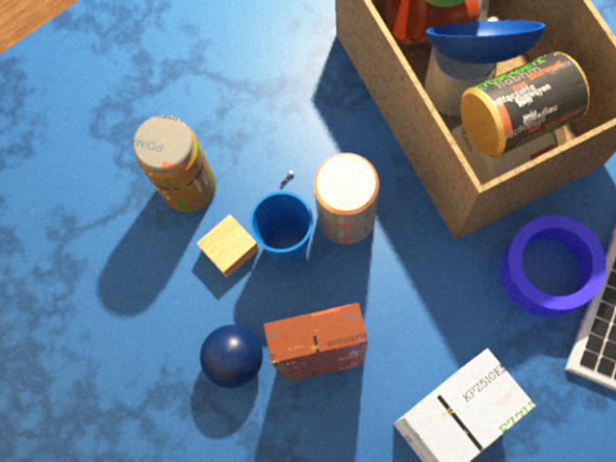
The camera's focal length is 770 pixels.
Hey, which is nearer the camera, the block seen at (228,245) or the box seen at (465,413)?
The box.
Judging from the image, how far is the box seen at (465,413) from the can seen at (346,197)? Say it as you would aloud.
Two hundred forty-one millimetres.
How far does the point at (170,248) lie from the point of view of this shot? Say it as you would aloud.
Eight hundred ninety-three millimetres.
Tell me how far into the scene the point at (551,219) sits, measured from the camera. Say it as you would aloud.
Eight hundred twenty-nine millimetres.
